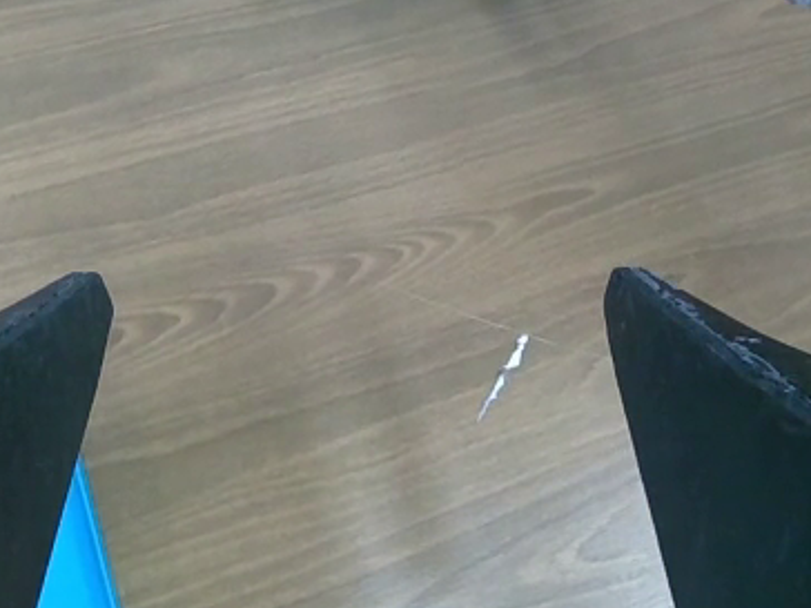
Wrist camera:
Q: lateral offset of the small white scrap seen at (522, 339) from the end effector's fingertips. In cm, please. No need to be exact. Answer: 8 right
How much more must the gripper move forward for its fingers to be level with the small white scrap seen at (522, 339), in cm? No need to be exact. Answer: 14
